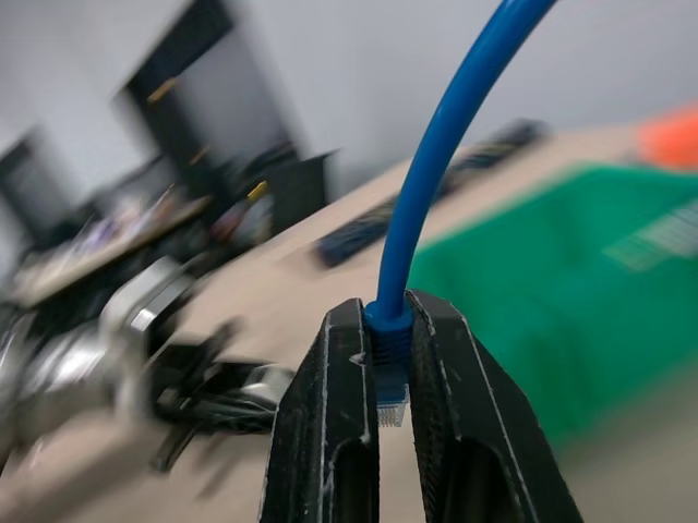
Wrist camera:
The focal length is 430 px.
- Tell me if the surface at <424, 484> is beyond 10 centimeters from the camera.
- No
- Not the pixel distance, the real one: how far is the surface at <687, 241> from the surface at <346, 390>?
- The straight-line distance between the surface at <687, 241> and the surface at <346, 390> is 17.7 centimeters.
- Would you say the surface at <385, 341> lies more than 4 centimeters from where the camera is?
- Yes
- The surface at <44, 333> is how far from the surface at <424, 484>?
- The estimated distance from the surface at <44, 333> to the surface at <424, 484> is 32.0 centimeters.
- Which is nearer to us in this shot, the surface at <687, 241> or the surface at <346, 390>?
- Comparing the surface at <687, 241> and the surface at <346, 390>, the smaller distance from the camera belongs to the surface at <346, 390>.
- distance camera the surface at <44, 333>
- Relative to the camera, the surface at <44, 333> sits at a depth of 29.8 centimeters.
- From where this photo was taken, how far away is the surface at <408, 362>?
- From the lens, the surface at <408, 362> is about 8.8 centimeters away.
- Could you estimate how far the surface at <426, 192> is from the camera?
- The estimated depth of the surface at <426, 192> from the camera is 7.3 centimeters.
